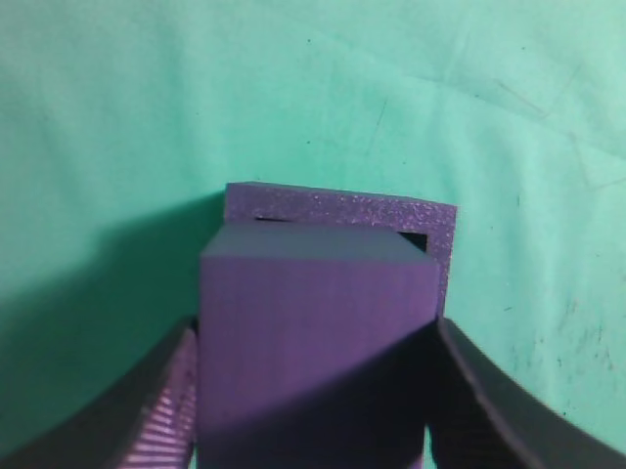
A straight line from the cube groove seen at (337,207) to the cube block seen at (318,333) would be 68mm long.
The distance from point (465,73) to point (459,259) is 94mm.
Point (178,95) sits 239mm from the camera.
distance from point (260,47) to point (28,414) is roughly 224mm
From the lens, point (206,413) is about 104mm away.
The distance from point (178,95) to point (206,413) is 175mm.
